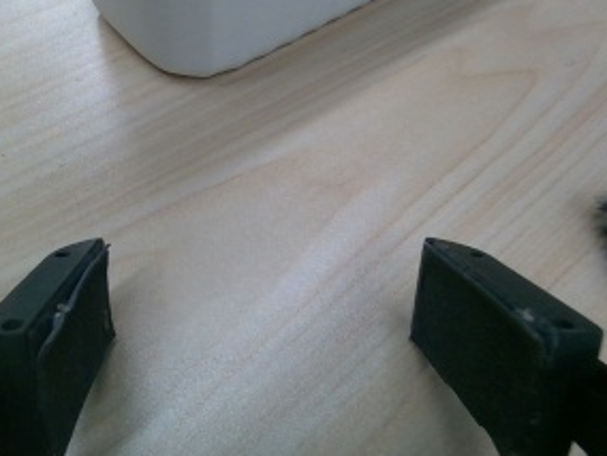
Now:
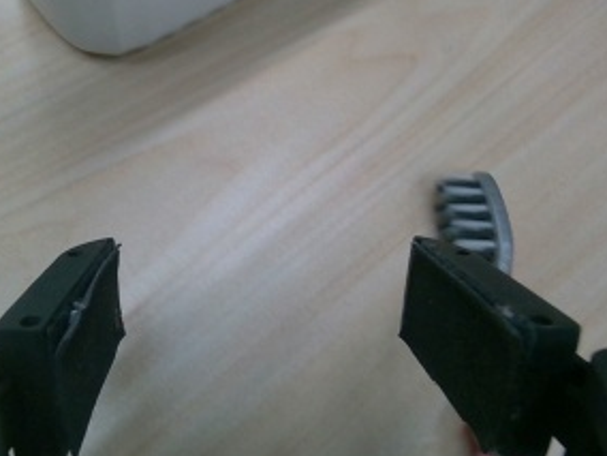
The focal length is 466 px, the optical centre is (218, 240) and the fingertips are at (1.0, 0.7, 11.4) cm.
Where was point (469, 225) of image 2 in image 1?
out of view
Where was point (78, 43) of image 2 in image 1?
[163, 65]
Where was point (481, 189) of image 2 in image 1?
out of view
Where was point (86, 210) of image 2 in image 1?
[181, 238]
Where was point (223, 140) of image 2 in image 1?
[331, 161]
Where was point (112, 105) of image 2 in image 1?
[202, 127]
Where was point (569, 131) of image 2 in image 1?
out of view
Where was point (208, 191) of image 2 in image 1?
[321, 216]
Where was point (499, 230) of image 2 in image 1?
out of view
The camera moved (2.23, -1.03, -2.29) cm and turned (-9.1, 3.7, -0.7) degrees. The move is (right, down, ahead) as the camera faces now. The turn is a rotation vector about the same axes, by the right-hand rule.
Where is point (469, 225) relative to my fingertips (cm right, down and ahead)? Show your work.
In image 1: out of view, so can't triangulate
Depth ≈ 13.3 cm
Right of the camera = (x - centre x) * depth / focal length = (469 - 218) * 13.3 / 466 = 7.2 cm
Down from the camera = (y - centre y) * depth / focal length = (225 - 240) * 13.3 / 466 = -0.4 cm
Offset = (right, down, depth) - fingertips = (7.2, -0.4, 13.3) - (1.0, 0.7, 11.4) = (6.2, -1.1, 1.9) cm
Between the fingers? no
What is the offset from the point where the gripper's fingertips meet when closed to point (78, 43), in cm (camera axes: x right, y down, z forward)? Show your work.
In image 1: (163, 65)
Lens distortion: small
Without the rotation = (163, 65) rotated by (9.1, -3.7, 0.7) degrees = (129, -29)
Disparity in y = -29 - 43 = -72 px
Pixels from centre = -29 - 240 = -269 px
Depth = (focal length * move down - pixels from centre * move ahead) / disparity = (466 * (-1.03) - (-269) * (-2.29)) / (-72) = (-479.98 - 616.01) / (-72) = -1095.99 / (-72) = 15.2 cm
Right of the camera = (x - centre x) * depth / focal length = (78 - 218) * 15.2 / 466 = -4.6 cm
Down from the camera = (y - centre y) * depth / focal length = (43 - 240) * 15.2 / 466 = -6.4 cm
Offset = (right, down, depth) - fingertips = (-4.6, -6.4, 15.2) - (1.0, 0.7, 11.4) = (-5.6, -7.1, 3.8) cm
Between the fingers? no
